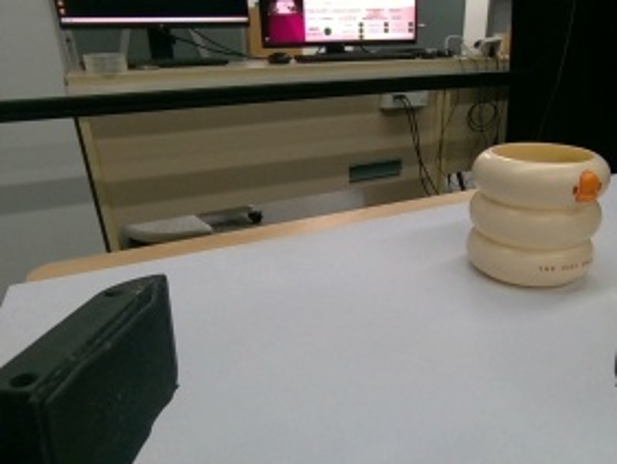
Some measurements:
For my lab report, what is the width of the cup at x=536, y=216 in inches? 3.8 inches
Report the depth value at the cup at x=536, y=216. Report lengths in inches. 13.8 inches
